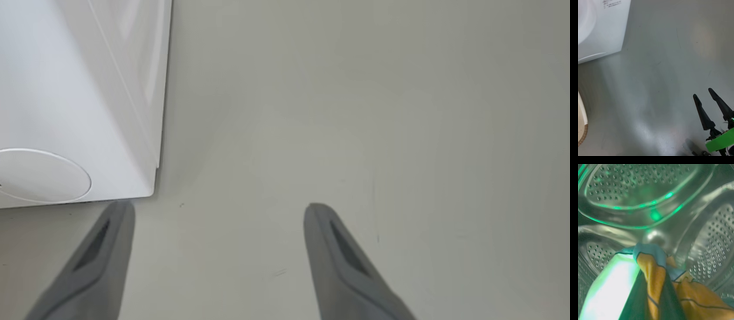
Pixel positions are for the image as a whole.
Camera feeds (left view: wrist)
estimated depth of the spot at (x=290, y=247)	0.423 m.
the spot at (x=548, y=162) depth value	0.467 m.
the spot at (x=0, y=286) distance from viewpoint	0.402 m.
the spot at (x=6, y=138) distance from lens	0.332 m.
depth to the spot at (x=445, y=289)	0.401 m.
